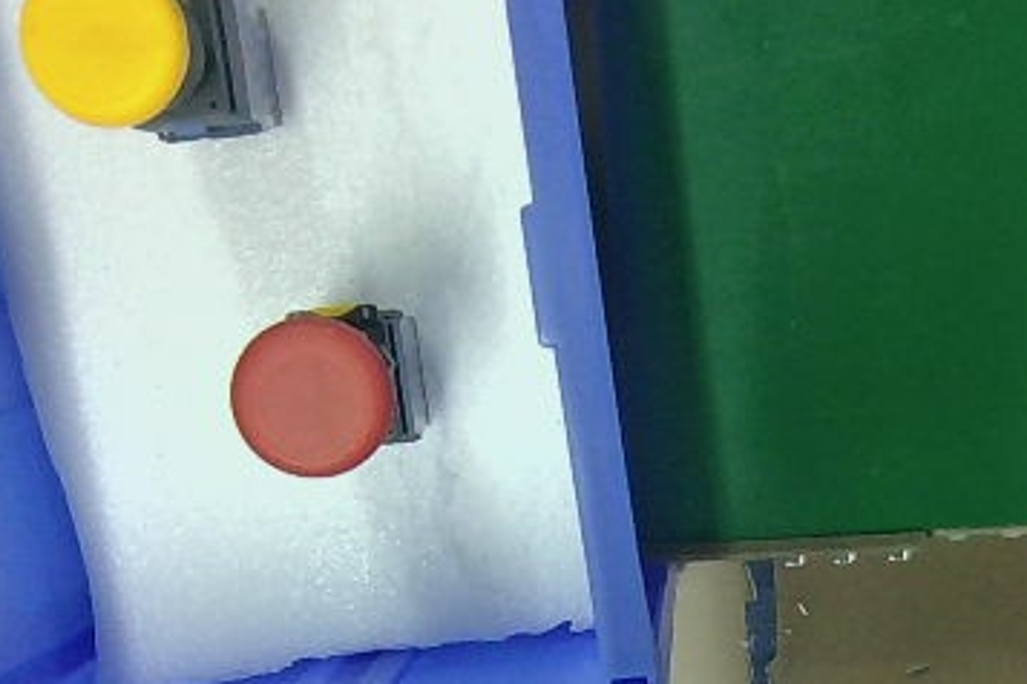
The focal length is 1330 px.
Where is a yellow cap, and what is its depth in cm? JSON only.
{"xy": [107, 47], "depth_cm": 30.0}
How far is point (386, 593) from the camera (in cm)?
40.0
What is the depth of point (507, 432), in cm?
38.9
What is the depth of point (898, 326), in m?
0.343
